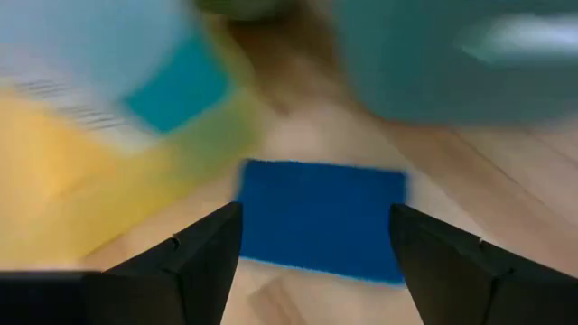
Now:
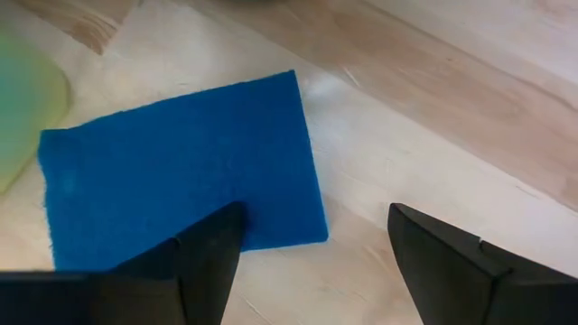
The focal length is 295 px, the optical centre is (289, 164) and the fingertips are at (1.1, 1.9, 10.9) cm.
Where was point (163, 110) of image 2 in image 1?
[321, 166]
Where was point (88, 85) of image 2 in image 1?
[272, 137]
